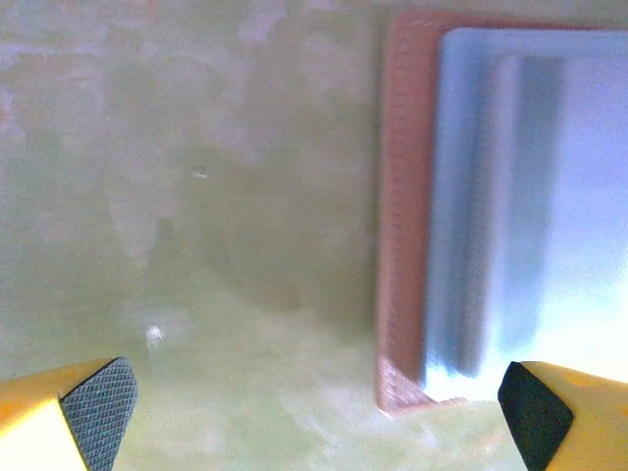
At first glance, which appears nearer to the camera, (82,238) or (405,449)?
(82,238)

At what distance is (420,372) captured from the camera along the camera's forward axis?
10.6 cm

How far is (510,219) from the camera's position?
97mm

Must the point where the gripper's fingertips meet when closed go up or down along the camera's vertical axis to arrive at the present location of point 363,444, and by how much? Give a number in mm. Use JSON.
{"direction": "down", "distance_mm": 34}

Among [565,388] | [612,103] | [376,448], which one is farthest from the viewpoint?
[376,448]

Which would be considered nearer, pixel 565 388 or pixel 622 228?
pixel 565 388

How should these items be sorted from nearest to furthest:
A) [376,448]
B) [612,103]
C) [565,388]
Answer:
[565,388] < [612,103] < [376,448]

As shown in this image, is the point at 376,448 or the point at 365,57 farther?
the point at 376,448

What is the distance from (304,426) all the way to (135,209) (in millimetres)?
76

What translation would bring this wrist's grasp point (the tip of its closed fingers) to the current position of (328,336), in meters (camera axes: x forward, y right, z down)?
(0.012, 0.003, -0.002)

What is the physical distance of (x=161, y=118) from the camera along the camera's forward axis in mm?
89

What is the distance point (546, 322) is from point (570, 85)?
61mm

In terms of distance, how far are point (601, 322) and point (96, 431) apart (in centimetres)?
13.1

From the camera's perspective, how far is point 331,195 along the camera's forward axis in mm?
100

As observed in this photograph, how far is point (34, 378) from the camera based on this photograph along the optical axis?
7.9 centimetres

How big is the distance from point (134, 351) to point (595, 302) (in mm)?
125

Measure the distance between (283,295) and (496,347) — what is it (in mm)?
59

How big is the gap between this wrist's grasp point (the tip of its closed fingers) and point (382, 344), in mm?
21

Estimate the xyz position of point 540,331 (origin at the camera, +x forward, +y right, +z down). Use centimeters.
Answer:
(10.5, 6.2, 2.6)

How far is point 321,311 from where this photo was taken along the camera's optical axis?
0.347ft

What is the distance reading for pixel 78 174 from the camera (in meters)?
0.09

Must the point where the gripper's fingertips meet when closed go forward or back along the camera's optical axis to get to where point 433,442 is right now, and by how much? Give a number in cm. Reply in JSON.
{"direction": "forward", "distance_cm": 2.6}

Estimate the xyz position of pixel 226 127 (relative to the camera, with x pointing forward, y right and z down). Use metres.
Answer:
(0.092, -0.021, -0.026)

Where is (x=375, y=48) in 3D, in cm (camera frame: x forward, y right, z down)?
(9.5, 1.5, -4.6)

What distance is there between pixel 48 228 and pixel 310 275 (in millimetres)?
64

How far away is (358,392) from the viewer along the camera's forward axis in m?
0.11

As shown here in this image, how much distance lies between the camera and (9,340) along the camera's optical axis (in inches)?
3.67
